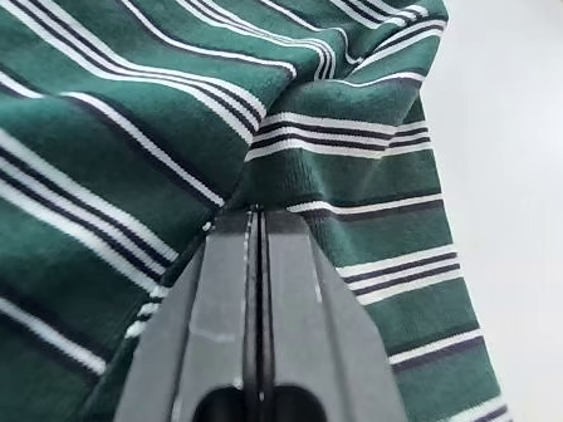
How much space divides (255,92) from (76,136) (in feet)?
0.140

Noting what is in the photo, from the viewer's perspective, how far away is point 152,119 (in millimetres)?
79

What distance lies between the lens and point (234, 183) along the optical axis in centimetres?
9.0

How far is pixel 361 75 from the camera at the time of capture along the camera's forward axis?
0.116 metres

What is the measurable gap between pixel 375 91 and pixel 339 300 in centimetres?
6.8

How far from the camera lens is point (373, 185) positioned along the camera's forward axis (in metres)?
0.108

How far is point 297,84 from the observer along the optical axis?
0.105 metres

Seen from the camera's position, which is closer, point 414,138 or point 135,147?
point 135,147

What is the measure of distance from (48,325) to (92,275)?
0.038 ft

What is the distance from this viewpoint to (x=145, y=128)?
78 millimetres

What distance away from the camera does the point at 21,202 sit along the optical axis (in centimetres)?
6.9

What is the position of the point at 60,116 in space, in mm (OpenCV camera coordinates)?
(-44, -19, 72)

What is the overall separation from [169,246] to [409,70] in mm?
87

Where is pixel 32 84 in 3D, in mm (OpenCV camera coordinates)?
(-57, -29, 82)

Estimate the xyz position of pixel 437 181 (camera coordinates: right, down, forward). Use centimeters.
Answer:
(4.4, -0.8, 11.2)

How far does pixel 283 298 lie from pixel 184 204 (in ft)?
0.112

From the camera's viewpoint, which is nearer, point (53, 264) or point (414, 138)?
point (53, 264)

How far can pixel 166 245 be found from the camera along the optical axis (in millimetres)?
80

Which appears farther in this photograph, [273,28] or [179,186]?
[273,28]

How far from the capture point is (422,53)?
0.123 meters

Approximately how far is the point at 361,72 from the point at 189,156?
0.209 feet
